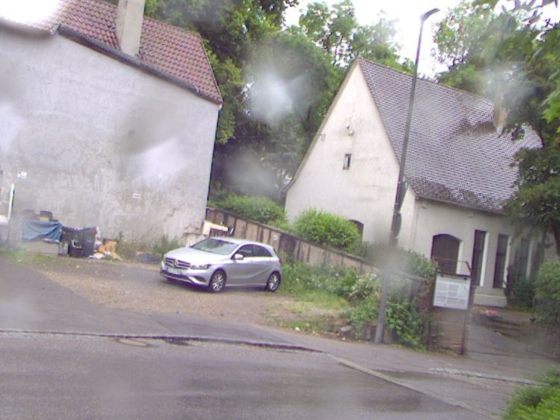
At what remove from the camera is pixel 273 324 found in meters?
17.4

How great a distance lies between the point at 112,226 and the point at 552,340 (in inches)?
593

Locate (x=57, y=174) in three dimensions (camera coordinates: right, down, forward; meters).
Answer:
(-7.81, -1.18, 25.30)

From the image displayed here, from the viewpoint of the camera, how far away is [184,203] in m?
28.2

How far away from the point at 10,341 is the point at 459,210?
84.9 feet

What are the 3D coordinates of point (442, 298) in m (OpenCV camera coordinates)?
(4.19, 2.23, 19.66)

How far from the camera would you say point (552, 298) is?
2315 centimetres

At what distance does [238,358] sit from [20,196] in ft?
51.0

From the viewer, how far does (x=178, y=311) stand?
16562mm

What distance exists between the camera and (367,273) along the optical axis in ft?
72.0

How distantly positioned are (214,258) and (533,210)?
53.0 feet

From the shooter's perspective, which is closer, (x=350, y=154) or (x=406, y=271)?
(x=406, y=271)

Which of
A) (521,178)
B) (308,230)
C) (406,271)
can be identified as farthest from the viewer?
(521,178)

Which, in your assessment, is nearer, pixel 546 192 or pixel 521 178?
pixel 546 192

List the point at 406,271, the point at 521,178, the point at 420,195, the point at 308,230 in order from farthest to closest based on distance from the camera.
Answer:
the point at 521,178
the point at 420,195
the point at 308,230
the point at 406,271

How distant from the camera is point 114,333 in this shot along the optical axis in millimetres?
11970

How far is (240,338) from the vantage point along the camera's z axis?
1417 centimetres

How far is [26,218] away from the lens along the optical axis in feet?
73.1

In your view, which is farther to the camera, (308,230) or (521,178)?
(521,178)

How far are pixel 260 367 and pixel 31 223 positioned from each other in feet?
44.0

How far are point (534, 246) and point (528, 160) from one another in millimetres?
6143

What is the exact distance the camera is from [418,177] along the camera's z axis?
31.7 metres

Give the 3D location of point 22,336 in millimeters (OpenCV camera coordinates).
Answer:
(-3579, 1691, 9904)
